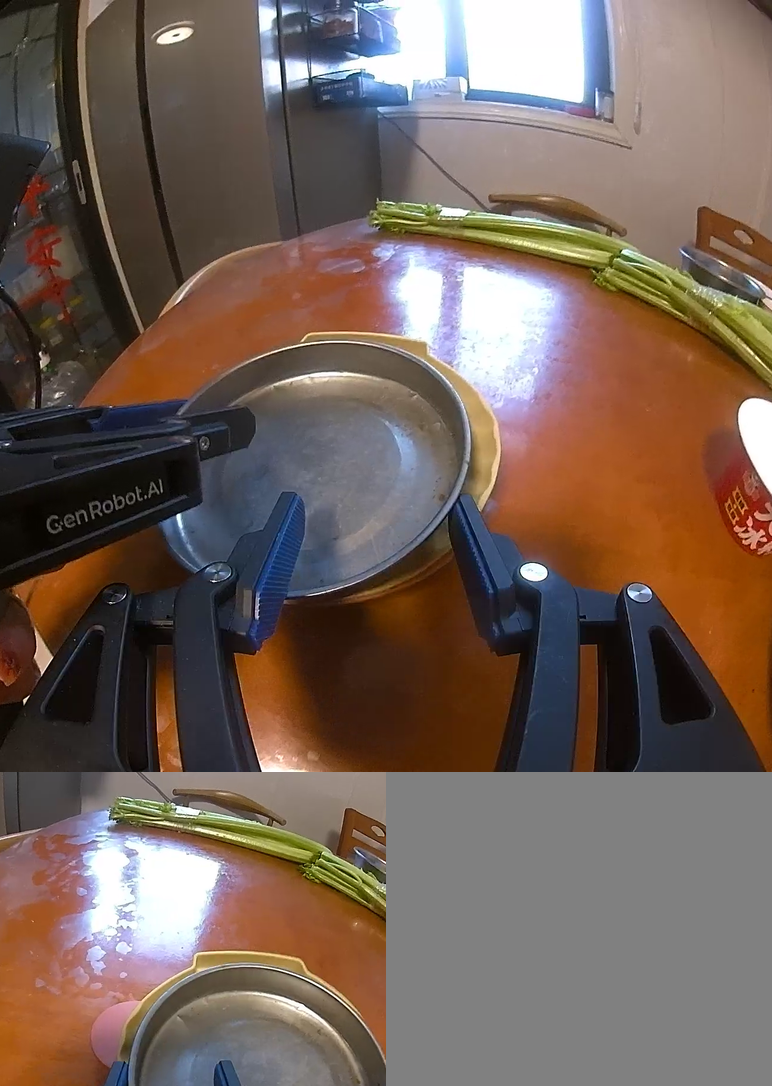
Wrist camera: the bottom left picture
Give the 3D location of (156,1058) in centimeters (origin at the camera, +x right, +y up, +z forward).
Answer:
(-1.7, -6.1, 12.7)

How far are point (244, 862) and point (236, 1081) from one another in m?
0.401

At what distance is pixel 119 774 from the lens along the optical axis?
1179 mm

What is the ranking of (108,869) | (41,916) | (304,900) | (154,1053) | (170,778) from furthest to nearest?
1. (170,778)
2. (304,900)
3. (108,869)
4. (41,916)
5. (154,1053)

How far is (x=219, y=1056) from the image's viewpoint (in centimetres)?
13.8

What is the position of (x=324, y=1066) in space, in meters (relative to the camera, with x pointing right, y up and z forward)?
(0.076, -0.074, 0.141)

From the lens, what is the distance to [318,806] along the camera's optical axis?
1.274 m

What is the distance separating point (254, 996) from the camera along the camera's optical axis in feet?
0.542

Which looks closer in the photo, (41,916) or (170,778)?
(41,916)

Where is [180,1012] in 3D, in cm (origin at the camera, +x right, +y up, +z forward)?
(-0.6, -4.3, 14.8)

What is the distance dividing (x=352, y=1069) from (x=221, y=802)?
4.211 feet

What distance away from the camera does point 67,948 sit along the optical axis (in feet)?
0.731

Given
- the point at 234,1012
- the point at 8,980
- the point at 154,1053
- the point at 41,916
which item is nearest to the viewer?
the point at 154,1053

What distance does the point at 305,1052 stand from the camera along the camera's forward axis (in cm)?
14.7

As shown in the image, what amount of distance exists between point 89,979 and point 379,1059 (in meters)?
0.200

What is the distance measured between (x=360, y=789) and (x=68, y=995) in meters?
1.599

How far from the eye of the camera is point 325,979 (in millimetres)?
265

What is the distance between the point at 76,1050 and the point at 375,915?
51.5 cm

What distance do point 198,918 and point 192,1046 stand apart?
0.560 ft

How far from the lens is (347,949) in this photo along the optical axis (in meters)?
0.329

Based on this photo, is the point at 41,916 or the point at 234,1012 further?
the point at 41,916

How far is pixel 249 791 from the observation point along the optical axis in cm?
125.2

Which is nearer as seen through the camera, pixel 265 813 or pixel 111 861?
pixel 111 861
